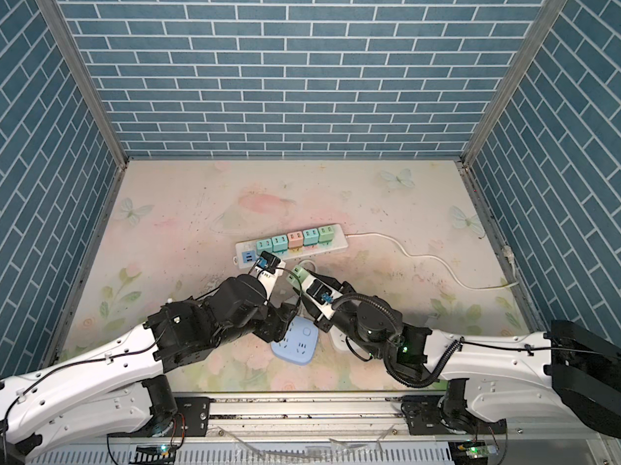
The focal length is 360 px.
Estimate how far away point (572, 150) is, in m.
0.825
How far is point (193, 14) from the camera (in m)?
0.898
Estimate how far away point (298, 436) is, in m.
0.736
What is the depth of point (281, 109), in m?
1.120
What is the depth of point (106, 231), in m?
1.057
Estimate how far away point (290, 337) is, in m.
0.832
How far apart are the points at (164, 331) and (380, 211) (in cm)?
76.5
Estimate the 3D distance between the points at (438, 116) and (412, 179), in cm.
21.2
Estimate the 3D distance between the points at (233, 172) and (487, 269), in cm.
80.3
